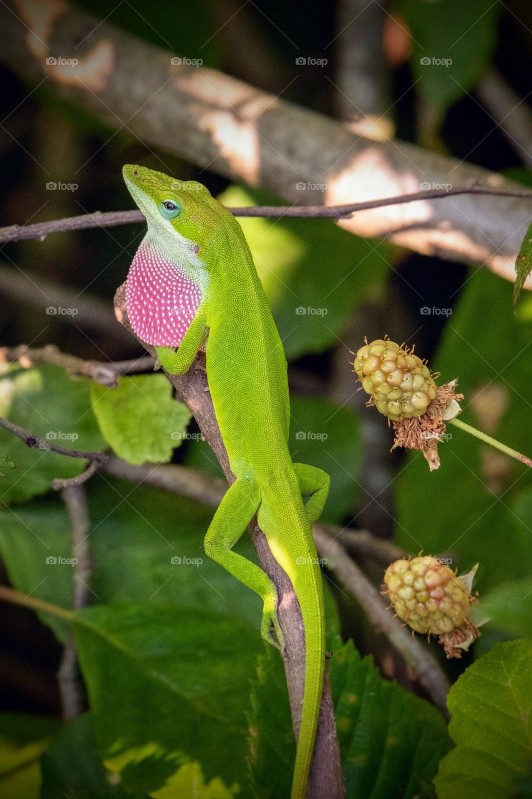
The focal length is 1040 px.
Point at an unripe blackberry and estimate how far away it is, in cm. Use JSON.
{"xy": [428, 595], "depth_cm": 17.1}
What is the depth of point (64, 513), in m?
0.219
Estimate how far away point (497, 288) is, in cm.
22.1
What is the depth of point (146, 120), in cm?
22.9
